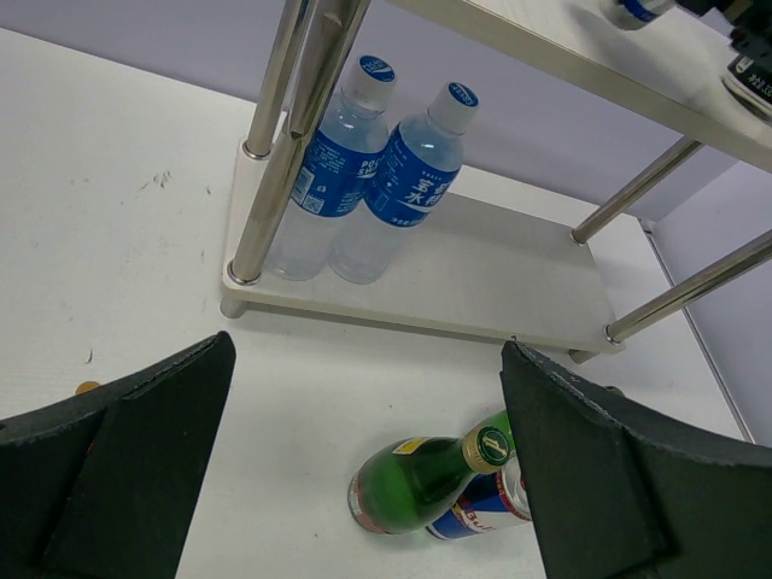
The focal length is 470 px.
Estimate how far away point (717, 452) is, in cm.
6.4
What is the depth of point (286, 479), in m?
0.409
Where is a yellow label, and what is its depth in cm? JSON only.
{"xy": [408, 446], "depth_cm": 36.0}
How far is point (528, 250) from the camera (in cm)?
61.9
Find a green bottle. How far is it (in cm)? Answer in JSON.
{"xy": [408, 483], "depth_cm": 33.9}
